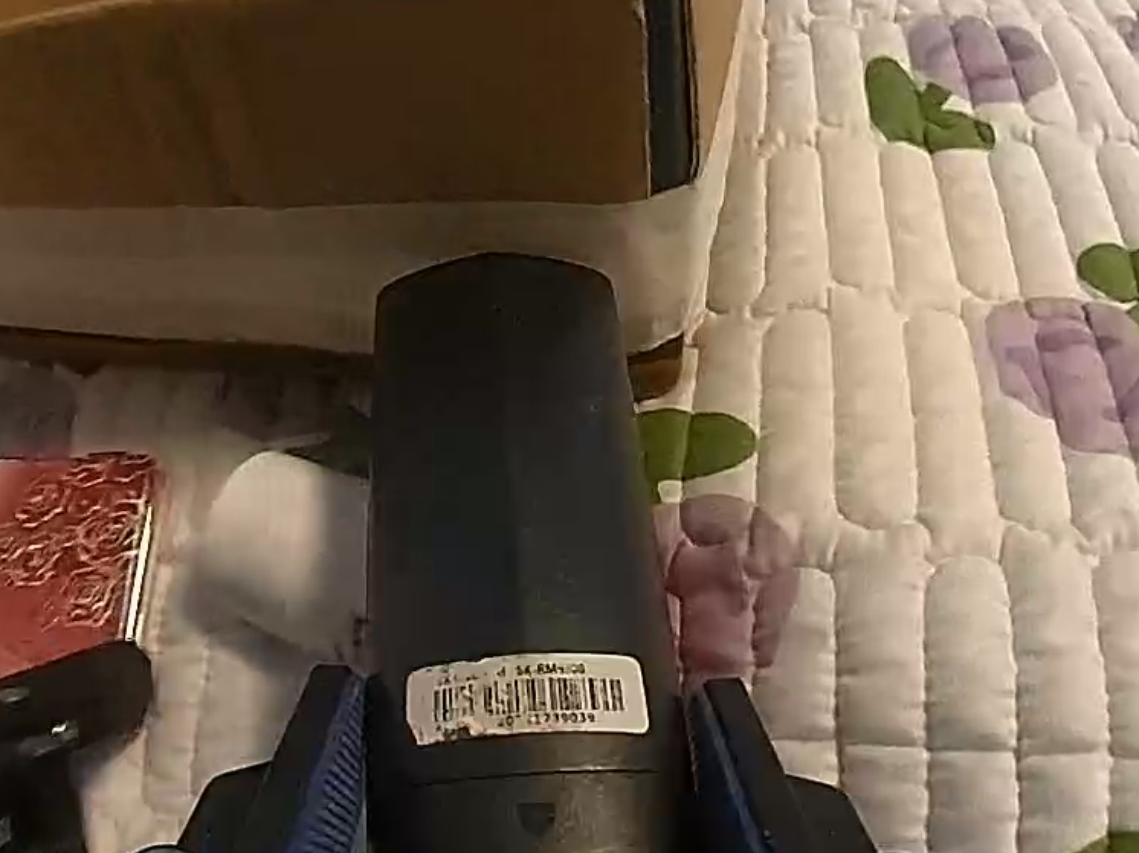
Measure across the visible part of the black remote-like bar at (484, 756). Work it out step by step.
Physical span ≈ 3.9 cm
Opposite edges: (364, 762), (687, 746)
Span in pixels = √((687 − 364)² + (762 − 746)²) = 323 px
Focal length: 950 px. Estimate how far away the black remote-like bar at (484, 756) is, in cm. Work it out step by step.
Depth = focal length × physical span / span in pixels = 950 × 3.9 / 323 = 11.5 cm
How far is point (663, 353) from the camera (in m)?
0.190
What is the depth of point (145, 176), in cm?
15.9
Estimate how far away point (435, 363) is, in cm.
14.2
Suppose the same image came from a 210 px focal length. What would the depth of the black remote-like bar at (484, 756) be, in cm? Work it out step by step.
Depth = focal length × physical span / span in pixels = 210 × 3.9 / 323 = 2.5 cm
